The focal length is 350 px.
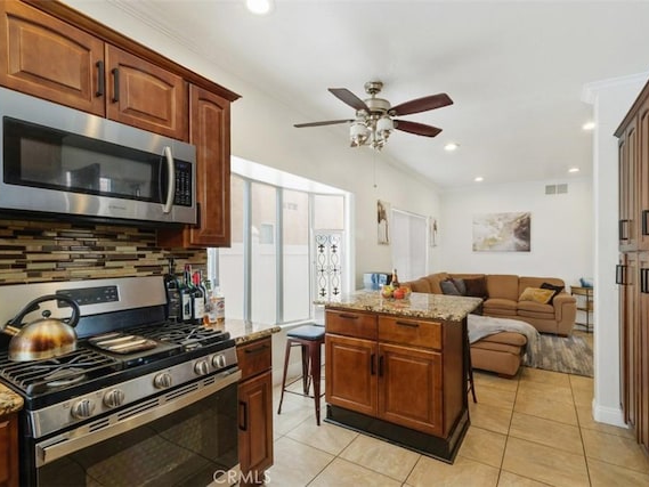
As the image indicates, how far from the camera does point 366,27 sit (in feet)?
6.83

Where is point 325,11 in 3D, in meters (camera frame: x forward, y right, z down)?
(1.95, 0.01, -1.30)

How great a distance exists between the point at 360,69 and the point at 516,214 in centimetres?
560

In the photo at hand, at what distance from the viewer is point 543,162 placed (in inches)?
204

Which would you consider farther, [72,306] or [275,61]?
[275,61]

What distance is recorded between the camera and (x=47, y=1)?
1.38m

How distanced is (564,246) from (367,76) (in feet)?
18.8

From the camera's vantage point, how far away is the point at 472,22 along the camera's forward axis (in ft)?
6.57

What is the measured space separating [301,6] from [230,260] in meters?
2.15

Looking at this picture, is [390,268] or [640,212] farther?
[390,268]

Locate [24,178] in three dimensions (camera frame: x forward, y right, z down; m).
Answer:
(1.32, -1.11, -0.24)

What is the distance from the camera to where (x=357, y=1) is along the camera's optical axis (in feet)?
6.13

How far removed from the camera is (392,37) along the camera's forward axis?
2157mm

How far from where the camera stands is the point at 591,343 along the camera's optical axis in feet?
15.9

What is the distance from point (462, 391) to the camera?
2576 mm

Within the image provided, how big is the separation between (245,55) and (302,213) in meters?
1.97

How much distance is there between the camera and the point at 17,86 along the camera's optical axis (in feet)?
4.36

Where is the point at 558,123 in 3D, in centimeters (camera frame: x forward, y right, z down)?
(360, 247, -126)

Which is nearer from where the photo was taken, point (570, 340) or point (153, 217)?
point (153, 217)

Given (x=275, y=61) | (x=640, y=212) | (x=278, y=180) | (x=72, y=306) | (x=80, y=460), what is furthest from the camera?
(x=278, y=180)

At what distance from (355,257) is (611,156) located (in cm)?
262

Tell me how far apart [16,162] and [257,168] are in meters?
1.84

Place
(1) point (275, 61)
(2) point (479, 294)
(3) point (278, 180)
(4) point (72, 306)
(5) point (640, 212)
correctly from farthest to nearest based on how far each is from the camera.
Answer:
1. (2) point (479, 294)
2. (3) point (278, 180)
3. (1) point (275, 61)
4. (5) point (640, 212)
5. (4) point (72, 306)
